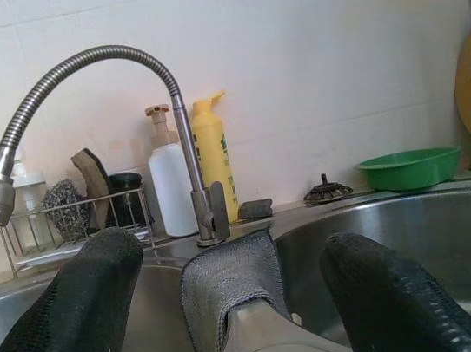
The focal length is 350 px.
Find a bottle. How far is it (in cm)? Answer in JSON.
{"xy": [167, 160], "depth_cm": 50.1}
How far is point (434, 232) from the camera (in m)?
0.48
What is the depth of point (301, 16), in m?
0.56
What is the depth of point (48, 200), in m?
0.49
